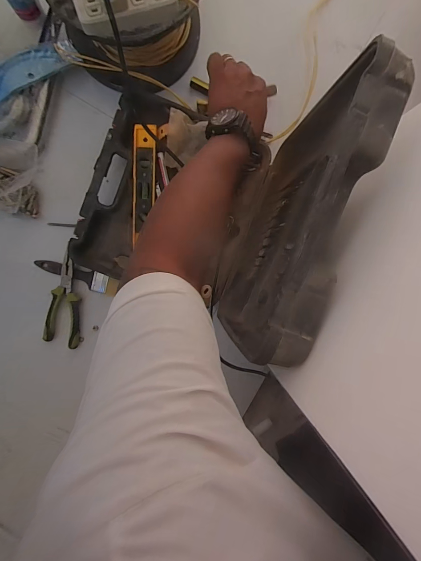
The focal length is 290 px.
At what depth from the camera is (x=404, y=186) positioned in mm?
330

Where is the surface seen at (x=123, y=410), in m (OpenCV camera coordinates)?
(-0.053, 0.079, 0.175)

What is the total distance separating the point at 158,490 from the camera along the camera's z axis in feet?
0.47

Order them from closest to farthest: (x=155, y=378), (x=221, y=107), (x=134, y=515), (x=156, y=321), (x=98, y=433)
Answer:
1. (x=134, y=515)
2. (x=98, y=433)
3. (x=155, y=378)
4. (x=156, y=321)
5. (x=221, y=107)

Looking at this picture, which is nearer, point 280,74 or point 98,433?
point 98,433

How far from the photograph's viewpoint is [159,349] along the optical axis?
0.684 feet

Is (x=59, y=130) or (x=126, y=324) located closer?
(x=126, y=324)

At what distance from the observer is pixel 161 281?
0.25 metres

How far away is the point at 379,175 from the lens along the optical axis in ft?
1.11

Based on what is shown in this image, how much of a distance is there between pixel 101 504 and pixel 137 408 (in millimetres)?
48

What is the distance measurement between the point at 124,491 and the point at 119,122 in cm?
55.6

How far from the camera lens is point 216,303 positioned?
0.55m

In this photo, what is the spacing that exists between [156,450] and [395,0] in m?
0.91

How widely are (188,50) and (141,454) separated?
2.244 ft

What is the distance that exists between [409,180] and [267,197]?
0.789ft

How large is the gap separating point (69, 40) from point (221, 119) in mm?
416

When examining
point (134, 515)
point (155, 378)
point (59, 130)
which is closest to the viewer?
point (134, 515)

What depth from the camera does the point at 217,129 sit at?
372mm

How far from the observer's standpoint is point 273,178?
1.730ft

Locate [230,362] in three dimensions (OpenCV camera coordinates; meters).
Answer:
(0.038, 0.156, 0.549)

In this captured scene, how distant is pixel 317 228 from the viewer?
0.846ft

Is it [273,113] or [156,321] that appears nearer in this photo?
[156,321]

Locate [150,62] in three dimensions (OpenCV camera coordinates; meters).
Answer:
(-0.109, -0.394, 0.520)
